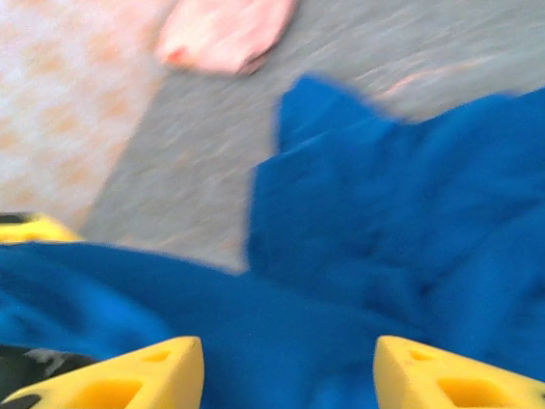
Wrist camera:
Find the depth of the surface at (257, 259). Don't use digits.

thirty-nine centimetres

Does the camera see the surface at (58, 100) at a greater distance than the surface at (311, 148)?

yes

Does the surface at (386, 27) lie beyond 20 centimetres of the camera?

yes

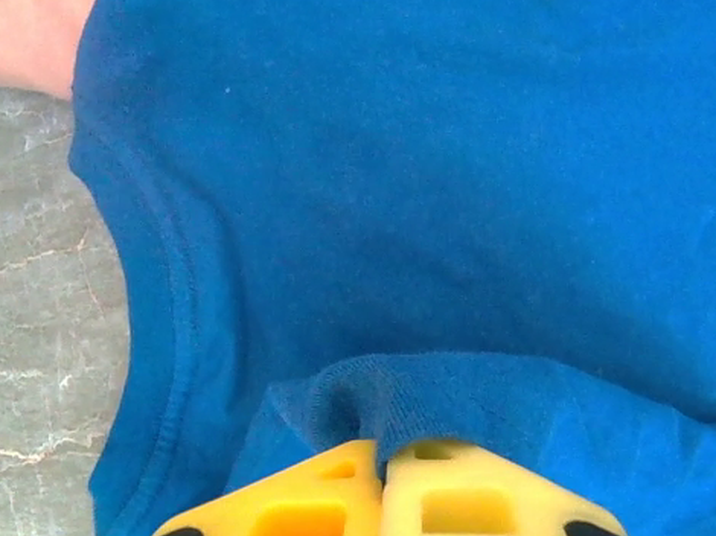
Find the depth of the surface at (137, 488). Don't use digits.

twenty-one centimetres

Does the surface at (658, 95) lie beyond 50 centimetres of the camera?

no

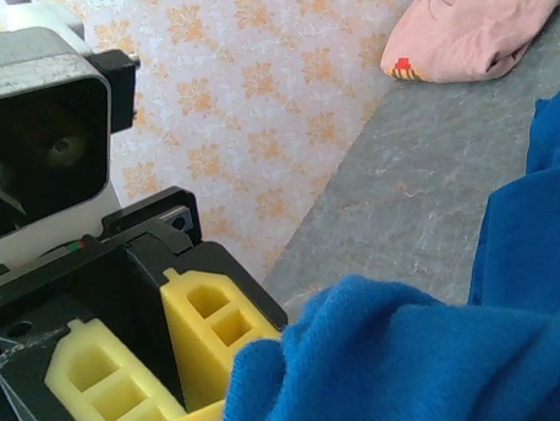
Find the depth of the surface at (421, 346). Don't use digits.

eight centimetres

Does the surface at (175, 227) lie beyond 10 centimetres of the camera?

yes

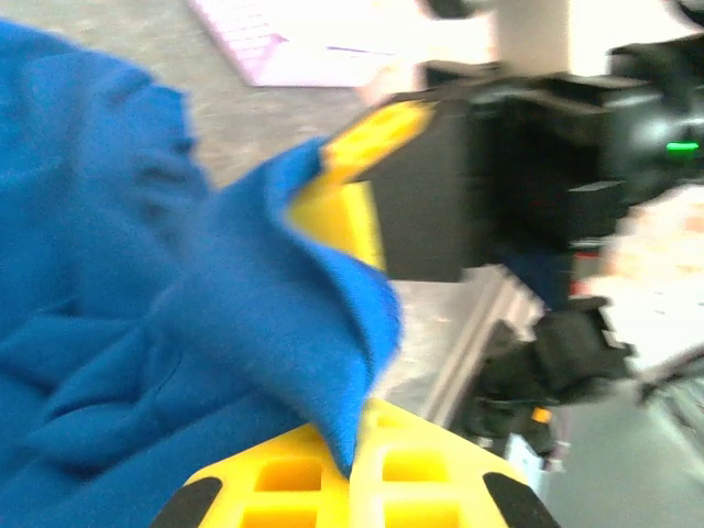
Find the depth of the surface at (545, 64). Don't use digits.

fourteen centimetres

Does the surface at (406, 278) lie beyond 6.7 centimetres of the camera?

yes

